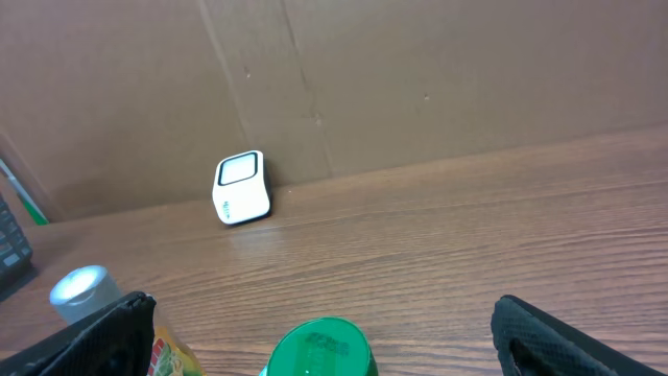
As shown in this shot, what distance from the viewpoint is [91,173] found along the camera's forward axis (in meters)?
0.80

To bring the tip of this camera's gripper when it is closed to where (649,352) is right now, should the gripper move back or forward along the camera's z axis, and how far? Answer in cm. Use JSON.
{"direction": "forward", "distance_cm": 14.0}

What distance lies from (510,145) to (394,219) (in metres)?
0.27

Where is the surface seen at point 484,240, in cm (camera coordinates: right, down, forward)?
(17.4, 6.1, 38.2)

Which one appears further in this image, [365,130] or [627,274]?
[365,130]

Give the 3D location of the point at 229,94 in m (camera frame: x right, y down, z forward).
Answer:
(-0.188, -0.170, 0.624)

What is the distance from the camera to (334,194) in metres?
0.59

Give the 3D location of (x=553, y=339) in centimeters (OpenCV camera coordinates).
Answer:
(4.6, 3.2, 6.9)

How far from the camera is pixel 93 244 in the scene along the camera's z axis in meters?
0.67

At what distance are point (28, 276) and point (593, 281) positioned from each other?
0.85 metres

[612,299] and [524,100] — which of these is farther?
[524,100]

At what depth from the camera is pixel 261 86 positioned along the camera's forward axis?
60.4 cm

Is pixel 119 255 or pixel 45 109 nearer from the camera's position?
pixel 119 255

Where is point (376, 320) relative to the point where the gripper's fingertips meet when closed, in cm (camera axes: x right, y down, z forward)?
(4.3, 9.2, 22.7)

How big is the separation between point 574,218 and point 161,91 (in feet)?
2.29

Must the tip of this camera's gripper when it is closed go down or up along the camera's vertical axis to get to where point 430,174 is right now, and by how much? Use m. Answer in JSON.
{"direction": "up", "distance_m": 0.054}

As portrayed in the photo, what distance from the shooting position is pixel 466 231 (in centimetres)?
40.6

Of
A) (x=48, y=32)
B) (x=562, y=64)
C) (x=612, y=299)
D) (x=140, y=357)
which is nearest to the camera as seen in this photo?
(x=140, y=357)

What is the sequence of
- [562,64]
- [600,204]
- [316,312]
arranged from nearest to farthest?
[316,312] < [600,204] < [562,64]

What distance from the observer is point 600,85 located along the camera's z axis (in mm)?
506

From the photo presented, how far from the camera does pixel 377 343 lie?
0.30 meters

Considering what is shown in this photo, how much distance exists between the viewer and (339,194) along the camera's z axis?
58.3cm

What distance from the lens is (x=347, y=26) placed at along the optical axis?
53.4 cm

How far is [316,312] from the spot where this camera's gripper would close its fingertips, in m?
0.27

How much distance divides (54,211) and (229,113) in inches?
24.58

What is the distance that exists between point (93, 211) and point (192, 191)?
30.9 cm

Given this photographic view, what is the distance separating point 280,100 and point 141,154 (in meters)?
0.36
